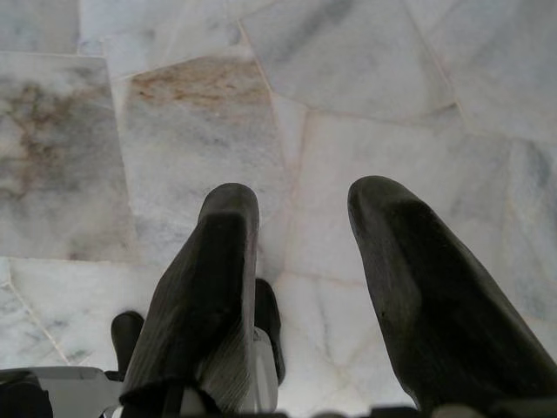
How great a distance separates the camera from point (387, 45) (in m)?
0.687

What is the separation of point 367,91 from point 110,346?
2.276ft

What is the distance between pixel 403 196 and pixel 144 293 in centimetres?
67.2

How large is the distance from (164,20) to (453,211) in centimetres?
68.8

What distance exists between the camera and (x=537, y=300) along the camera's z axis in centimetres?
62.9

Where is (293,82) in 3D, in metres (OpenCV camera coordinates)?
(0.028, -0.246, 0.687)

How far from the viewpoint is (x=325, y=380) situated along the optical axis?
639 mm

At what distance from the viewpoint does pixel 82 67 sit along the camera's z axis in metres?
0.720

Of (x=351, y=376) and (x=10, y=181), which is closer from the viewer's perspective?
(x=351, y=376)

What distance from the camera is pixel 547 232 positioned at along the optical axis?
2.089 ft

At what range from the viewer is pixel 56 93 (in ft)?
2.356

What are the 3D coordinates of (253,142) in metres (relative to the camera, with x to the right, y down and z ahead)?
(-0.050, -0.126, 0.680)

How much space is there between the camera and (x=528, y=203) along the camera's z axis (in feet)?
2.110

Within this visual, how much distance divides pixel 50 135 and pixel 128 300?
1.225 feet

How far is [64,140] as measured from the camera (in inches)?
27.82

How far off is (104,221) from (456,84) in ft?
2.409

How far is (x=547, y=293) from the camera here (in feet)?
2.062

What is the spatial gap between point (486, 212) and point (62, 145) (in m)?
0.836

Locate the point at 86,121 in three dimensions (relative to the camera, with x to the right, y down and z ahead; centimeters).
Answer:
(-39.2, -17.5, 70.7)
